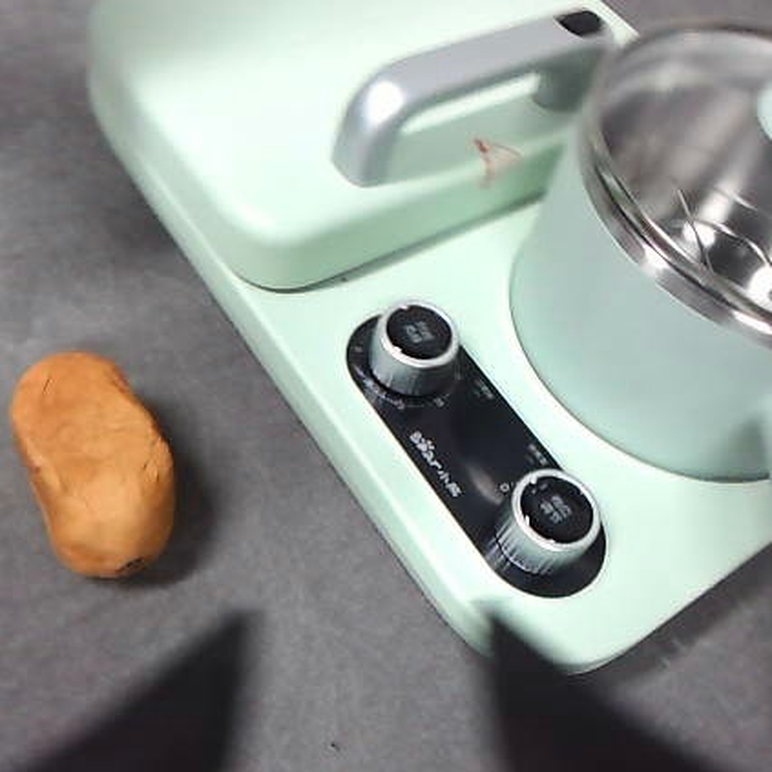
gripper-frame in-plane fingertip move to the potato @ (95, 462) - left by 0.098 meters / down by 0.046 meters
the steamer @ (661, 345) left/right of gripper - right
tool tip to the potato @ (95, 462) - 0.204 meters
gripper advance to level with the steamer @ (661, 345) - 0.171 meters
